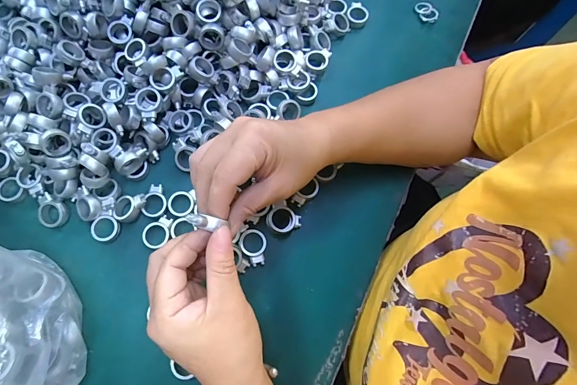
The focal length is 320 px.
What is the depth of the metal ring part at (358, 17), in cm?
39.0
